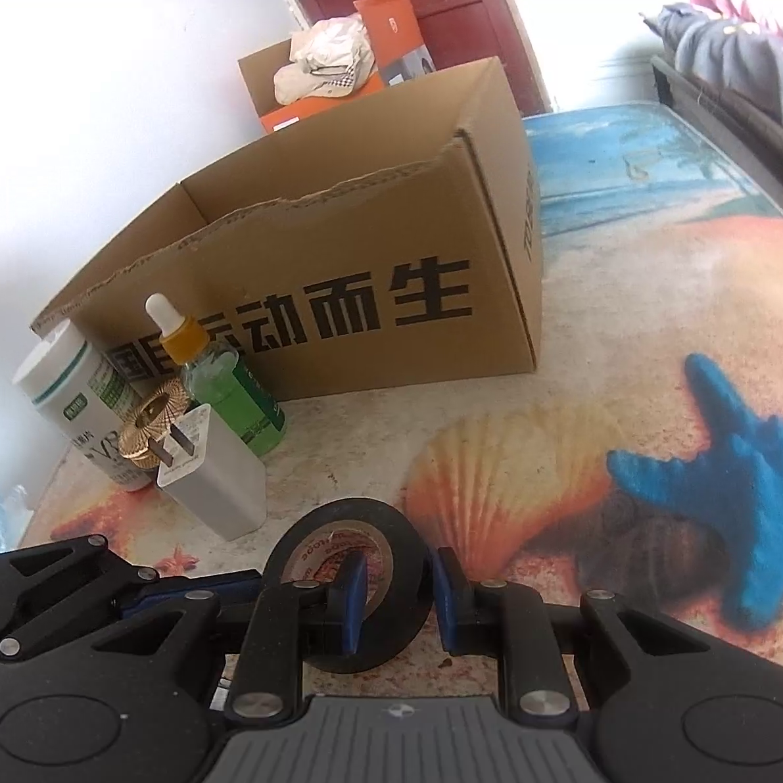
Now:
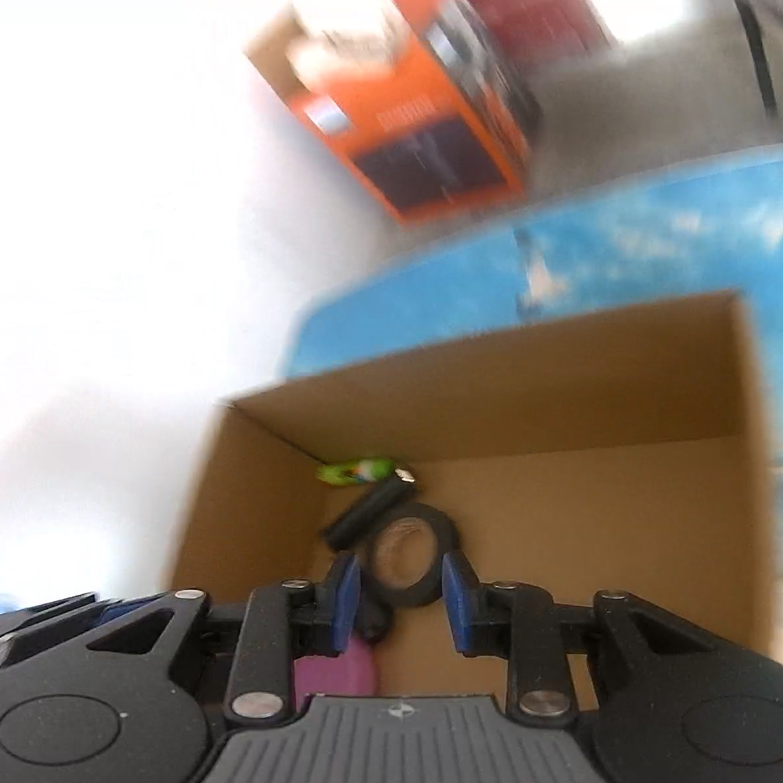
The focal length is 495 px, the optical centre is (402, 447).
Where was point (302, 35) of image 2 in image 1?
[290, 64]
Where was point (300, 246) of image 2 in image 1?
hidden
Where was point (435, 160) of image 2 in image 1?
hidden
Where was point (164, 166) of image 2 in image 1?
[149, 135]
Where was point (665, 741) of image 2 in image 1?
on the gripper
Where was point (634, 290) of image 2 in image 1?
hidden
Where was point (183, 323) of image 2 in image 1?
hidden
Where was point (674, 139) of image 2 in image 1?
hidden
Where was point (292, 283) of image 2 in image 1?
hidden
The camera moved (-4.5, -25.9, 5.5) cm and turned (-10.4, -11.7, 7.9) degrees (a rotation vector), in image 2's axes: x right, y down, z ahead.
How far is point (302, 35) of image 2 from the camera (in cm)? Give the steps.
Same point in image 1: (290, 64)
Lens distortion: too large to triangulate
Depth ≈ 90.9 cm
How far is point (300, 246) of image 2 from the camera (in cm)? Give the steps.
Same point in image 1: hidden, so can't triangulate
Depth ≈ 115.5 cm
